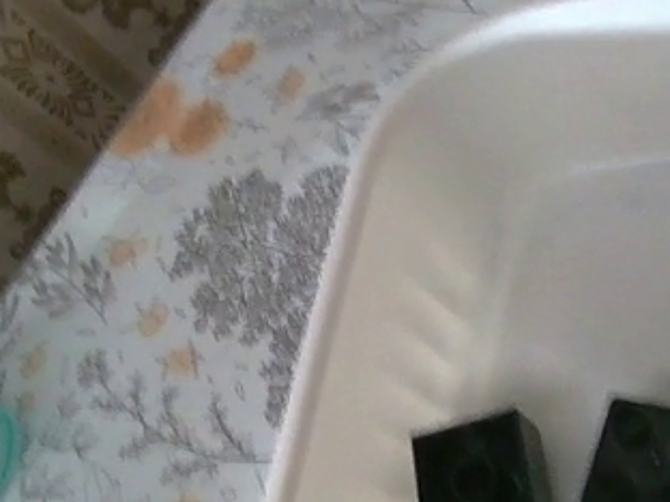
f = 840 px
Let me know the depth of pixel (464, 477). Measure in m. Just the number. 0.22
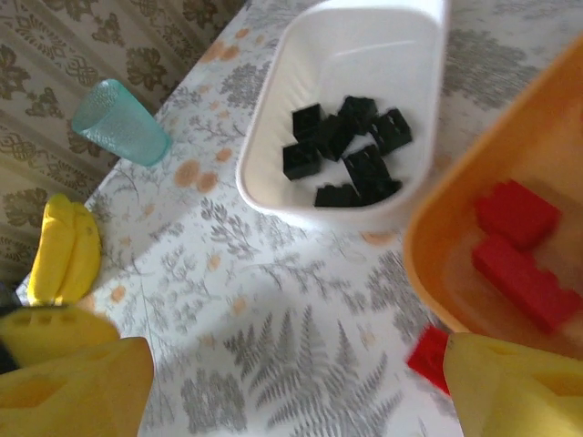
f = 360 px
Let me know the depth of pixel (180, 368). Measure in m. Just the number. 0.33
